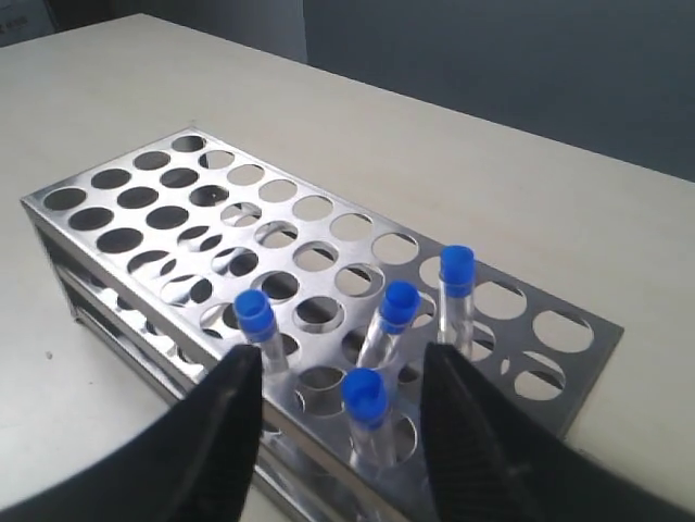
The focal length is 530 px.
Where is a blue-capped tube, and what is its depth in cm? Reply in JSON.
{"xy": [457, 260], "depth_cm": 17.9}
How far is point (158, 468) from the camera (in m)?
0.070
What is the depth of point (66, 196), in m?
0.286
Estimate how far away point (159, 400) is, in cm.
28.5
